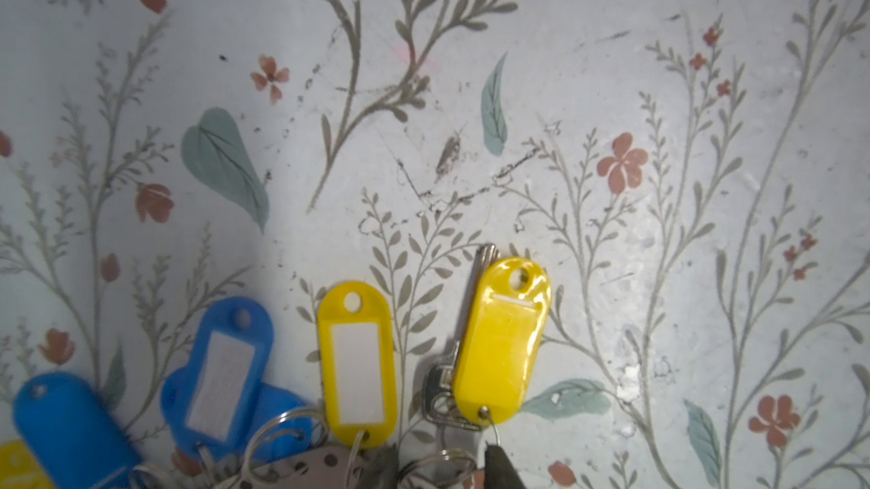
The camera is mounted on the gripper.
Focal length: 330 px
Prompt: Which piece, right or left, would the glossy yellow tag at x=500, y=342 land in if the picture were sliced top to bottom at a point between the glossy yellow tag at x=500, y=342 and the white label at x=357, y=364?
Response: Right

Prompt: If some code reports x(the glossy yellow tag at x=500, y=342) < x(the white label at x=357, y=364) for this photo, which way across the image, right or left, does its x-axis run?
Response: Left

